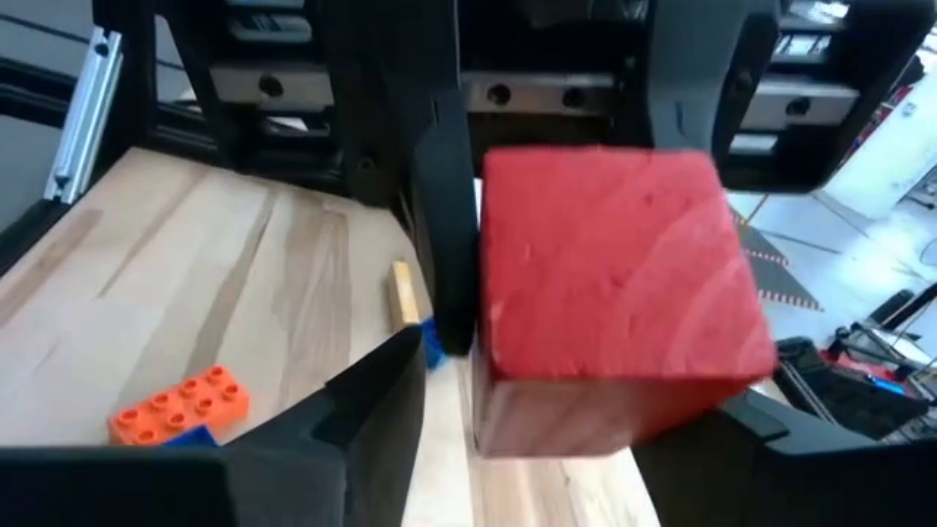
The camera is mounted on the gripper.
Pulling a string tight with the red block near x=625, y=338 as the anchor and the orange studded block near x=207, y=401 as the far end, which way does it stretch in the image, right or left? left
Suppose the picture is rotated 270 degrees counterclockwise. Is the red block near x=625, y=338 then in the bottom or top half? bottom
